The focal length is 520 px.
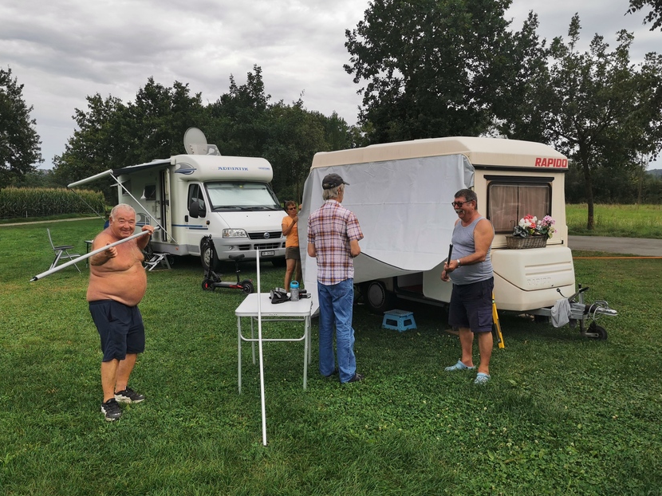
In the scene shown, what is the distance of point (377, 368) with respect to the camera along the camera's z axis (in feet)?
16.0

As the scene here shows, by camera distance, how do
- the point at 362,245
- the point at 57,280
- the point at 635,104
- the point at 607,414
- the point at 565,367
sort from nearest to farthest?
1. the point at 607,414
2. the point at 565,367
3. the point at 362,245
4. the point at 57,280
5. the point at 635,104

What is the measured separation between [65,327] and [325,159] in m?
4.09

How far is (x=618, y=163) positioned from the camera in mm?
19538

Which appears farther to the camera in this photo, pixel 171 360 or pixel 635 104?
pixel 635 104

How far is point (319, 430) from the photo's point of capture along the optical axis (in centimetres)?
359

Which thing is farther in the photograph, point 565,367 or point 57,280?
point 57,280

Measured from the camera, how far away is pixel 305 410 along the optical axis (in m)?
3.89

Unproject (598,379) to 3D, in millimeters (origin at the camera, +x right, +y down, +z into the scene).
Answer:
(2313, 1141, 4552)

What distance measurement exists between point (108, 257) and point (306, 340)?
1658 mm

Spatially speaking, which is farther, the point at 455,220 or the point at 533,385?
the point at 455,220

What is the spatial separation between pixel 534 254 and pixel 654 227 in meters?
17.9

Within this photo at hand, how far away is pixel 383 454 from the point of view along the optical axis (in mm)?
3294

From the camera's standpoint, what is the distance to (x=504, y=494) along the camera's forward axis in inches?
113

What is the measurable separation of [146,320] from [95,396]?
2.66 metres

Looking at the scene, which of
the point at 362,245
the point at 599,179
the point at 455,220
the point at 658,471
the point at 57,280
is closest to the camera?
the point at 658,471

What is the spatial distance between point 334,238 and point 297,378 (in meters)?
1.33

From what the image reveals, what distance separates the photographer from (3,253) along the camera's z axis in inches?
593

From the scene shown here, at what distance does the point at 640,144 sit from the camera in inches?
525

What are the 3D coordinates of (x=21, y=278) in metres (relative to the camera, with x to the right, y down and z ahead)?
(-6.33, 0.63, 10.52)

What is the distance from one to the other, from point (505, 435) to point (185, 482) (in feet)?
6.86

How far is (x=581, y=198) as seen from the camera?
42725mm

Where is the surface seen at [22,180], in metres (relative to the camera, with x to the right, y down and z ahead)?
(-16.49, -3.61, 27.45)
